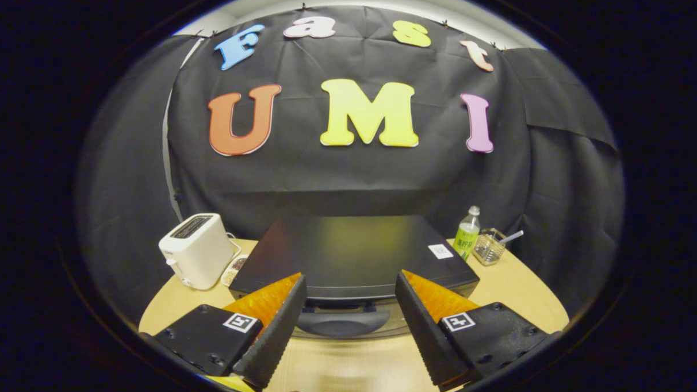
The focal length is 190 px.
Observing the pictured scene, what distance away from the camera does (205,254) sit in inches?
12.82

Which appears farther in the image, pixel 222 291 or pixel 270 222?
pixel 270 222

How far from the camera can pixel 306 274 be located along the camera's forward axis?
0.199 m

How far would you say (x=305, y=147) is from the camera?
575 millimetres

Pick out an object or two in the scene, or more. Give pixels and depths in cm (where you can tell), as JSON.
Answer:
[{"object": "white toaster", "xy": [196, 250]}, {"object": "round wooden desk", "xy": [514, 292]}, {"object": "black oven", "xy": [353, 254], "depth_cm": 24.3}, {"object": "clear basket", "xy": [489, 246]}, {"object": "dark handle", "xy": [342, 322]}, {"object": "green bottle", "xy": [467, 234], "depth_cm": 38.8}]

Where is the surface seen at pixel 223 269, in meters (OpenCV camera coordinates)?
(-0.351, 0.231, 0.388)

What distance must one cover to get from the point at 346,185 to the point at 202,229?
18.08 inches

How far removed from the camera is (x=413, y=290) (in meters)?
0.101

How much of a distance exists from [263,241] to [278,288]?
0.597 feet

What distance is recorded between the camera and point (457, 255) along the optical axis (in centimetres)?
22.3

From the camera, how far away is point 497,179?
0.639m

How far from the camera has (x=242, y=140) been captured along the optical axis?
1.779 ft

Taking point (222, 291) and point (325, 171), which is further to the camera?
point (325, 171)

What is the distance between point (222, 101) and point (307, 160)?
471 millimetres

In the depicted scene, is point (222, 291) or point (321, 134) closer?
point (222, 291)

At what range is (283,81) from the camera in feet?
1.690

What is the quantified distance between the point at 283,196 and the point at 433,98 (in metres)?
0.703

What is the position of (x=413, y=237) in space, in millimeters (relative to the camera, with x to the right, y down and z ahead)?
(108, 78, 287)
